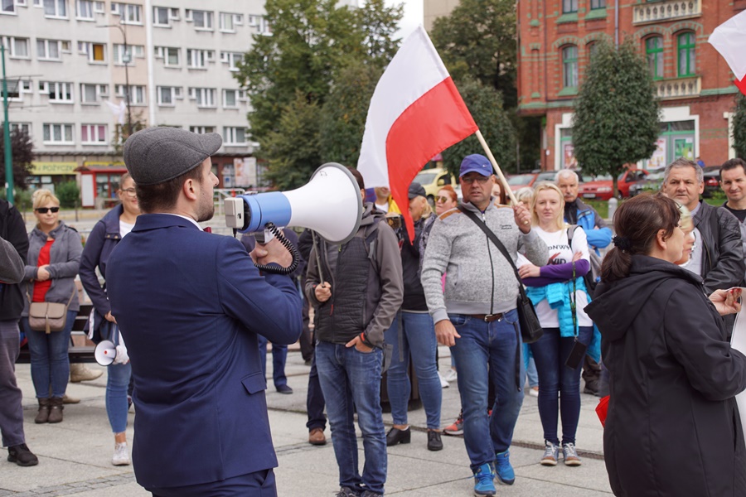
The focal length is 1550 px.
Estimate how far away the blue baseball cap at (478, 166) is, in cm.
829.6
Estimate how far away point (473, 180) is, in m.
8.28
